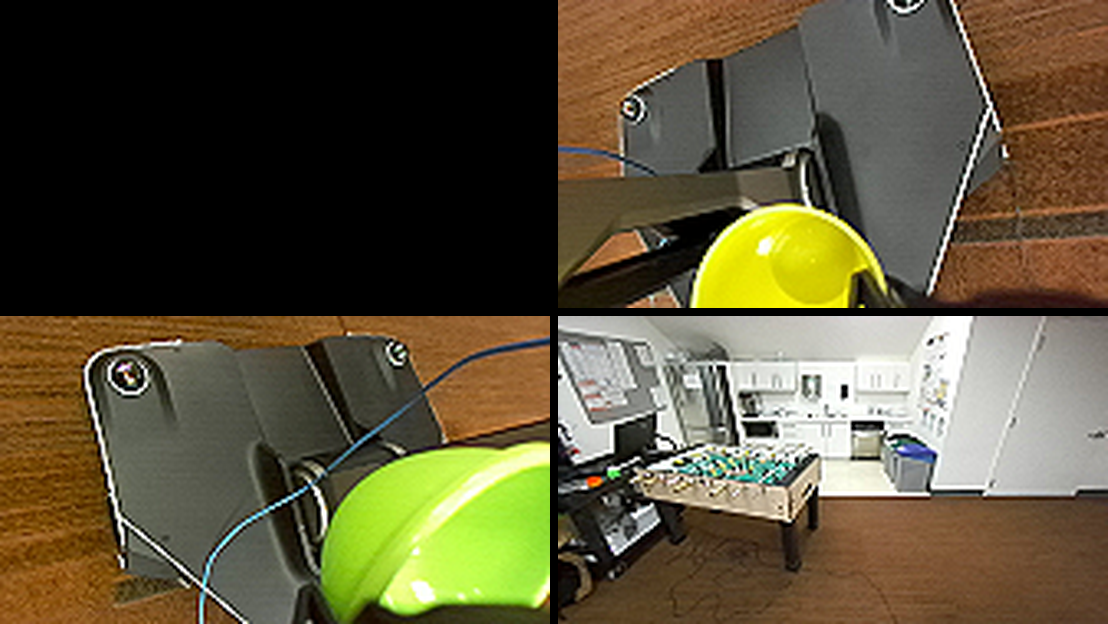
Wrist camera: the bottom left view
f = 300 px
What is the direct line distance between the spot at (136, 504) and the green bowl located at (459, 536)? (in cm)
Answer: approx 36.3 cm
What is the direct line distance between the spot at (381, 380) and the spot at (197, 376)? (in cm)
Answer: approx 38.2 cm
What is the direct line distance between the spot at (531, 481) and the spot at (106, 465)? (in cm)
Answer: approx 42.1 cm
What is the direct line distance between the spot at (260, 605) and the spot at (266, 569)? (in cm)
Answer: approx 4.7 cm
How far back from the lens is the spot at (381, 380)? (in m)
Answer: The spot at (381, 380) sits about 0.627 m away.
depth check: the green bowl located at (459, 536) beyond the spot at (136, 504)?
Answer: No.
